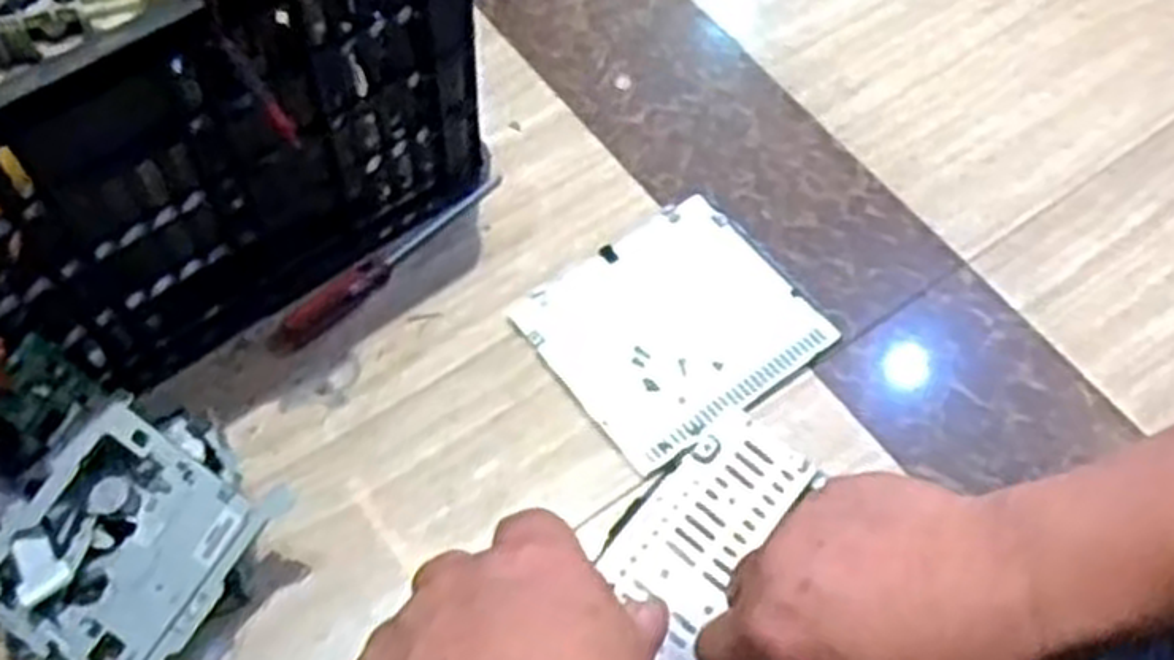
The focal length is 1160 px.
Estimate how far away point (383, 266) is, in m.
0.81
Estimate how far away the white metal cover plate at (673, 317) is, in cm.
81.3
